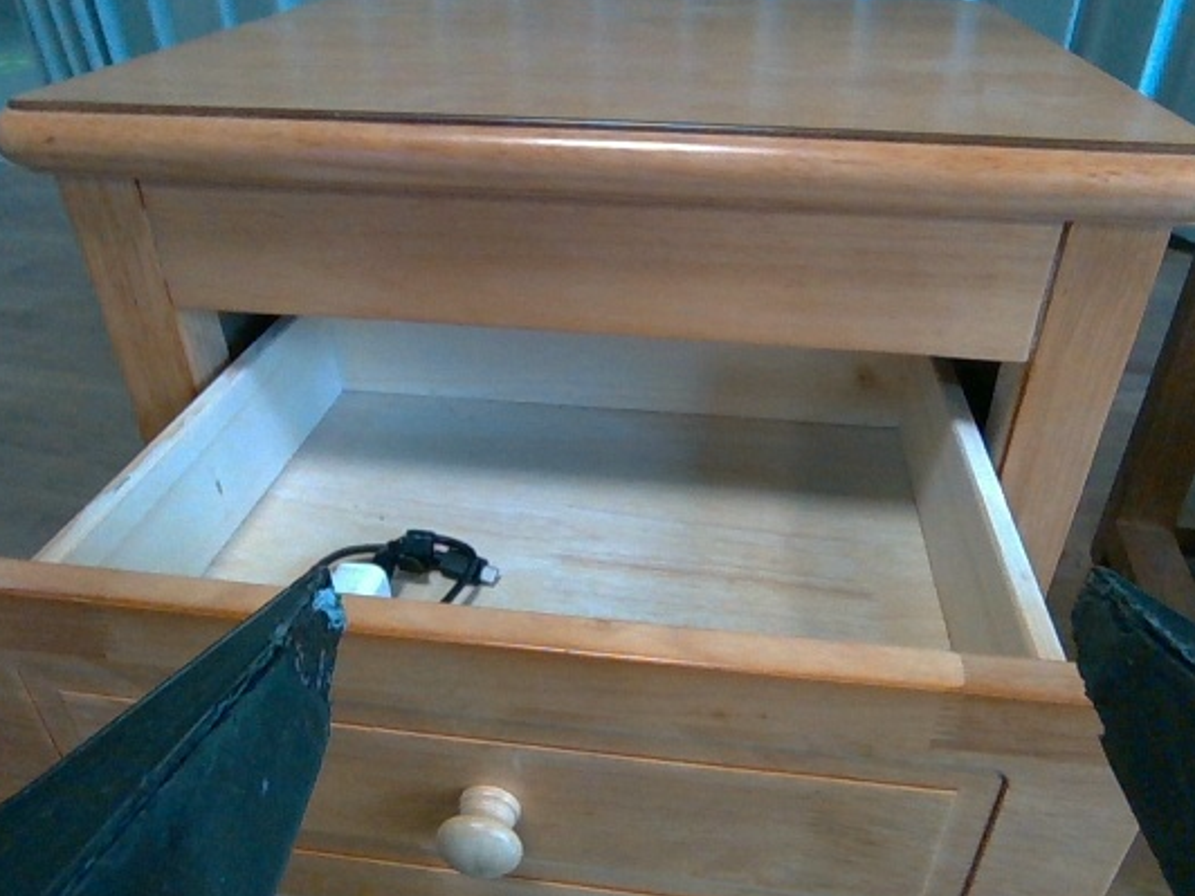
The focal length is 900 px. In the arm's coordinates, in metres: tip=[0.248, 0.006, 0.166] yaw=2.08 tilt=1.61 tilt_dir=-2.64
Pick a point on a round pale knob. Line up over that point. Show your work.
Round pale knob: pixel (484, 827)
Going straight down, the gripper lands: below the picture
Offset right in the picture ≈ -0.050 m
Offset up in the picture ≈ 0.090 m
Picture right, in the arm's axes = (cos(yaw), sin(yaw)) = (cos(2.08), sin(2.08)) = (-0.487, 0.873)
Picture up, in the arm's axes = (-sin(yaw), cos(yaw)) = (-0.873, -0.487)
Move = offset right × picture right + offset up × picture up = -0.050 × (-0.487, 0.873) + 0.090 × (-0.873, -0.487) = (-0.054, -0.087) m
Target = tip + move = (0.248, 0.006) + (-0.054, -0.087) = (0.194, -0.081) m
Length of the move = √((-0.054)² + (-0.087)²) = 0.102 m
Lined up before the move (within 0.02 m)? 0.102 ≥ 0.02, so no
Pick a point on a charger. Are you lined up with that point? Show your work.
Charger: pixel (409, 567)
Going straight down, the gripper lands: below the picture
Offset right in the picture ≈ -0.105 m
Offset up in the picture ≈ 0.241 m
Picture right, in the arm's axes = (cos(yaw), sin(yaw)) = (cos(2.08), sin(2.08)) = (-0.487, 0.873)
Picture up, in the arm's axes = (-sin(yaw), cos(yaw)) = (-0.873, -0.487)
Move = offset right × picture right + offset up × picture up = -0.105 × (-0.487, 0.873) + 0.241 × (-0.873, -0.487) = (-0.159, -0.209) m
Target = tip + move = (0.248, 0.006) + (-0.159, -0.209) = (0.089, -0.203) m
Length of the move = √((-0.159)² + (-0.209)²) = 0.263 m
Lined up (within 0.02 m)? 0.263 ≥ 0.02, so no
